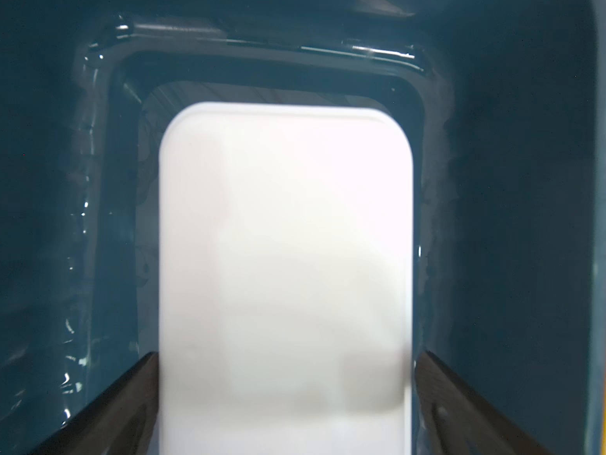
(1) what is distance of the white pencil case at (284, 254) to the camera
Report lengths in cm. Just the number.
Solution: 8.6
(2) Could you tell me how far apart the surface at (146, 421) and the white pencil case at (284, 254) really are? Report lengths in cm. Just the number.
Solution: 6.7
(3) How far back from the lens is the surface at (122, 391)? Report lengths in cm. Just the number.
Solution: 7.2
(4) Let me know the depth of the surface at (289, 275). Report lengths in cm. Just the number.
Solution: 8.6
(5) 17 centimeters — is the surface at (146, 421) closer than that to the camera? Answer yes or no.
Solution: Yes.
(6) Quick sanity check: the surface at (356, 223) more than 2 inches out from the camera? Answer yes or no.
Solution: Yes.
